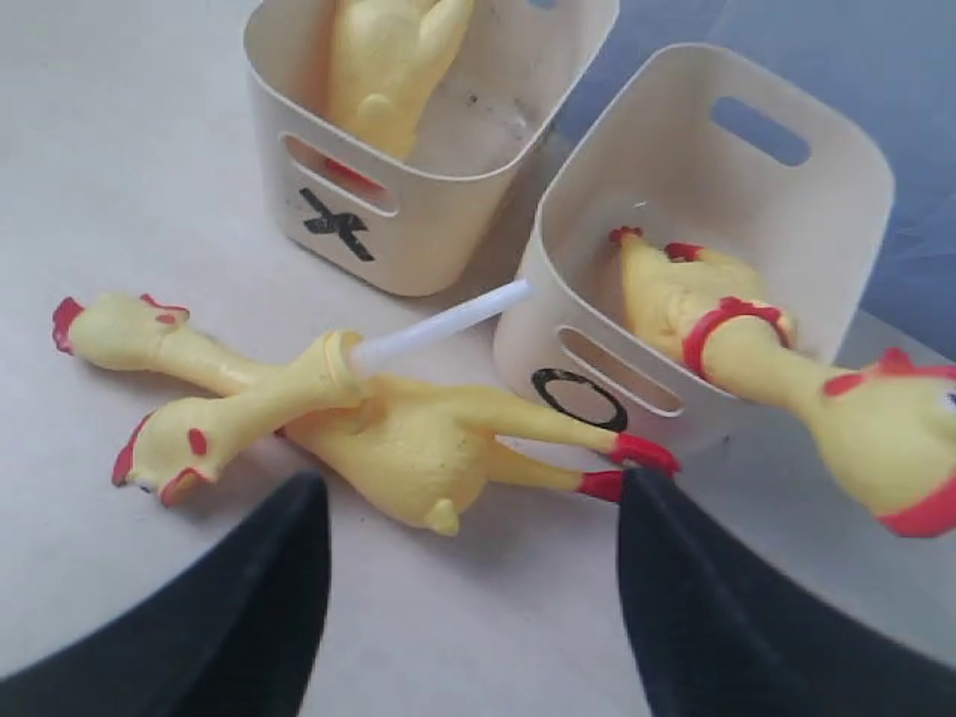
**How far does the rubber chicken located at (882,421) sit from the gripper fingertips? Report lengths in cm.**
19.8 cm

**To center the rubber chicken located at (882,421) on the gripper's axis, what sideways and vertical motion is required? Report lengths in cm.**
right: 14.3 cm; down: 5.0 cm

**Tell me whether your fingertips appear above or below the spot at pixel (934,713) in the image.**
above

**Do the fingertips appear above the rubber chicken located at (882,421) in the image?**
no

